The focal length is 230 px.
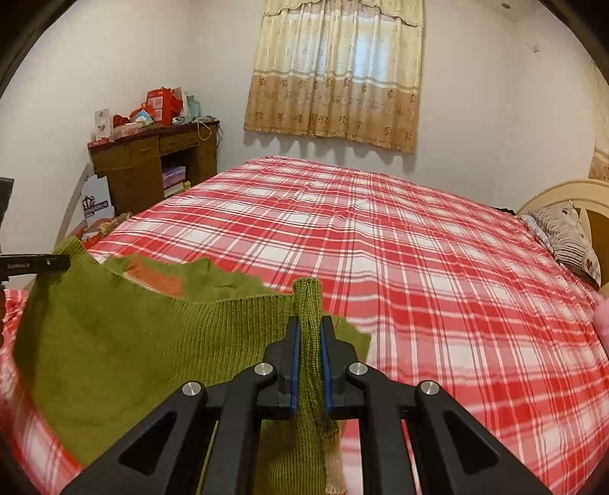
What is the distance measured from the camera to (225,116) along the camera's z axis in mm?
1903

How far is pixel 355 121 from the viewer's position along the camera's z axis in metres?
1.68

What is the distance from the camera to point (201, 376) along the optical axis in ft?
0.52

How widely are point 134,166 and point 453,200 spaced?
194.7 cm

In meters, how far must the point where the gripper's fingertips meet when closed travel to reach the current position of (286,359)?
0.05

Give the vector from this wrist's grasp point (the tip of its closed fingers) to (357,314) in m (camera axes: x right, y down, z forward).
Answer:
(0.071, 0.039, 0.195)

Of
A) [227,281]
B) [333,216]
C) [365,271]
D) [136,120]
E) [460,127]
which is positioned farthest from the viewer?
[460,127]

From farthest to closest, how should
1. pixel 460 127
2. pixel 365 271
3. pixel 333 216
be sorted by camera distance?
pixel 460 127 → pixel 333 216 → pixel 365 271

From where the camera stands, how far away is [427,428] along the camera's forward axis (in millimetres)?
48

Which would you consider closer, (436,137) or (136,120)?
(136,120)

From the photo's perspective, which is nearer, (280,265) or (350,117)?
(280,265)

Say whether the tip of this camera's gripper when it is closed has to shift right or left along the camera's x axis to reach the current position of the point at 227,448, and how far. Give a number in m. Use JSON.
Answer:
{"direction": "left", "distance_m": 0.021}

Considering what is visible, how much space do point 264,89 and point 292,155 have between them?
0.71m

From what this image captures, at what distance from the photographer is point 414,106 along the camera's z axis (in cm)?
147.8

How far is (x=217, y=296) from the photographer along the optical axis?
1.045ft

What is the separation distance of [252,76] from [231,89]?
274 mm

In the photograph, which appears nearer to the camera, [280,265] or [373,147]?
[280,265]

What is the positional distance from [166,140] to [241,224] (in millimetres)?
1509

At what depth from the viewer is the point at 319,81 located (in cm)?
155.1

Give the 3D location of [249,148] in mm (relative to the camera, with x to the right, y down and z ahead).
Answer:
(-566, -1111, 2056)

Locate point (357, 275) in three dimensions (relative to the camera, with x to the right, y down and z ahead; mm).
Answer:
(88, 23, 401)

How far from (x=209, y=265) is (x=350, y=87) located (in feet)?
6.34

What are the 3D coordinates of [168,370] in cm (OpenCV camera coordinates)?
(-12.3, 9.6, 16.4)

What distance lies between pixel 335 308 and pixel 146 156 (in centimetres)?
166.1

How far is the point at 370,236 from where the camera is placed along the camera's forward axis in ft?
1.75

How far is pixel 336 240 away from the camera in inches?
19.57

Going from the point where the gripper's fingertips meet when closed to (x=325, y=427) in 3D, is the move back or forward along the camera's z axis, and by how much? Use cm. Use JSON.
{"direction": "back", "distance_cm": 3.2}
